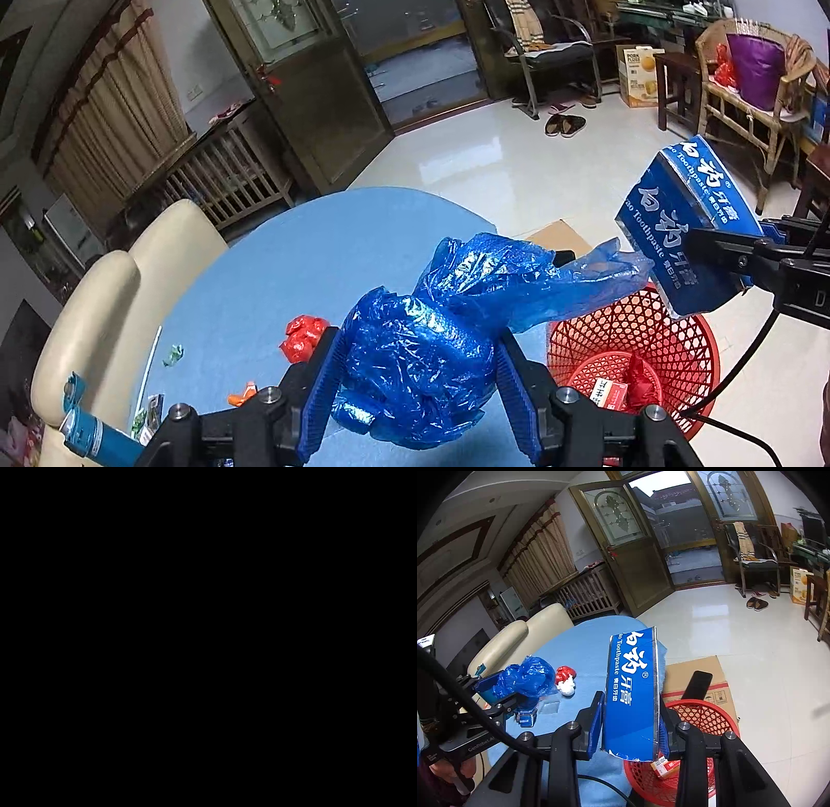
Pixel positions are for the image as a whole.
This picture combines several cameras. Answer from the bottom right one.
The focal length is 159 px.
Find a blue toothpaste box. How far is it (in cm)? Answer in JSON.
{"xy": [632, 690], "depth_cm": 10.2}
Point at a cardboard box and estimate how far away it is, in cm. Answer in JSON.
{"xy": [685, 672], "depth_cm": 55.9}
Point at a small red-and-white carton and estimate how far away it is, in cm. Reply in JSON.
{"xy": [663, 767], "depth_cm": 27.9}
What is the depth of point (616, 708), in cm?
10.0
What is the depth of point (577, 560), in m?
2.608
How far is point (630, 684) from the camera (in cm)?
10.4
